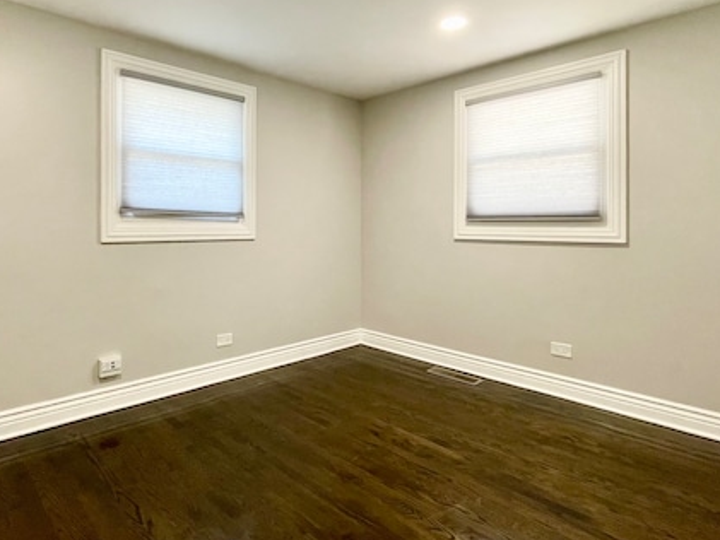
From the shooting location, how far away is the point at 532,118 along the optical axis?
3.56m

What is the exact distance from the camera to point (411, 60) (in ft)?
11.6

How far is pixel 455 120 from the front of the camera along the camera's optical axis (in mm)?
3946

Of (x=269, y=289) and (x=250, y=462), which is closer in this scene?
(x=250, y=462)

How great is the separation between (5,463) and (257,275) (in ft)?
6.83

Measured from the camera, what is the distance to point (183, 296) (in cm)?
329

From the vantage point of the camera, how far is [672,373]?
10.3ft

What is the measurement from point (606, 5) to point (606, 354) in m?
2.25

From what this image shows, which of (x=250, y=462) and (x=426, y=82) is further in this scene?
(x=426, y=82)

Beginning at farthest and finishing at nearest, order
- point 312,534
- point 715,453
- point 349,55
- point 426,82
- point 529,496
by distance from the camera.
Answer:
point 426,82, point 349,55, point 715,453, point 529,496, point 312,534

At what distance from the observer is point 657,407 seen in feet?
10.5

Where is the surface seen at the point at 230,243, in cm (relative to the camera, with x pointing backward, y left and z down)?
(-356, 109, -23)

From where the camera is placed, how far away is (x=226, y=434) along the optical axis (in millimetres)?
2670

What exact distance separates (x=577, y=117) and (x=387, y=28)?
1.53 metres

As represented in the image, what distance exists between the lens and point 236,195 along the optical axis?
3.57 m

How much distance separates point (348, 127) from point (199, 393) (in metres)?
2.89

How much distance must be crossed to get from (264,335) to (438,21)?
110 inches

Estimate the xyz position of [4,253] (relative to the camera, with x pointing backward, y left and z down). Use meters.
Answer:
(-2.36, 2.09, -0.09)

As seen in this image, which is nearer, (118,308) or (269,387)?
(118,308)

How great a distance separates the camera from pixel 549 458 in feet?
8.66

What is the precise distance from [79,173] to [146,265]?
0.77 m

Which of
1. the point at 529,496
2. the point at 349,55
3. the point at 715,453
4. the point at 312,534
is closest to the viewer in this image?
the point at 312,534

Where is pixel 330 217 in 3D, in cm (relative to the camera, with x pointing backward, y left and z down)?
(-442, 32, -54)
